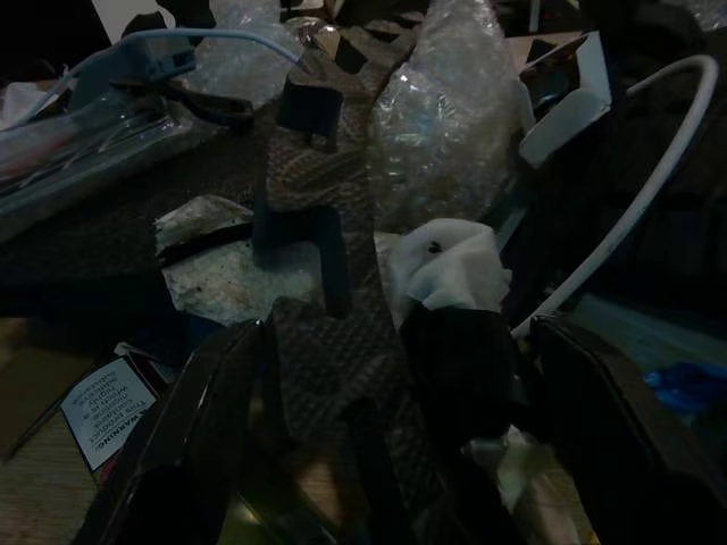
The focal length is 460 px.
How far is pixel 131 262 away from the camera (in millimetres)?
188

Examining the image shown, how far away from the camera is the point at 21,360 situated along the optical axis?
0.752ft

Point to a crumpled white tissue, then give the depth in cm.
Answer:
(450,262), 10.7 cm

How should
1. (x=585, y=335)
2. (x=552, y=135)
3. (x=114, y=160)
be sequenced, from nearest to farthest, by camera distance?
(x=585, y=335), (x=552, y=135), (x=114, y=160)

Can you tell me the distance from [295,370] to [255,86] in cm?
22.7

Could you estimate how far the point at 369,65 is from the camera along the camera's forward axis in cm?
20.5

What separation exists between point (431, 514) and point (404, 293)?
5.4 cm

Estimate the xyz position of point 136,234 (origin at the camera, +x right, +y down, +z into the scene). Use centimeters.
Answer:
(-9.9, -1.4, 19.9)

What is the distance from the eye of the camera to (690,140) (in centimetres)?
13.7

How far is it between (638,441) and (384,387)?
0.049 m

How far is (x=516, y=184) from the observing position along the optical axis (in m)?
0.192

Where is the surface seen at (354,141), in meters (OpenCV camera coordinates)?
(-0.003, -0.040, 0.148)

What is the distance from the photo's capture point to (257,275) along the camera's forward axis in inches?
5.14

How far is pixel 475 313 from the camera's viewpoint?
0.107 metres

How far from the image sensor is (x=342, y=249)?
123mm

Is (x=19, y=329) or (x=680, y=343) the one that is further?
(x=19, y=329)

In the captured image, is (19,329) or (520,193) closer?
(520,193)
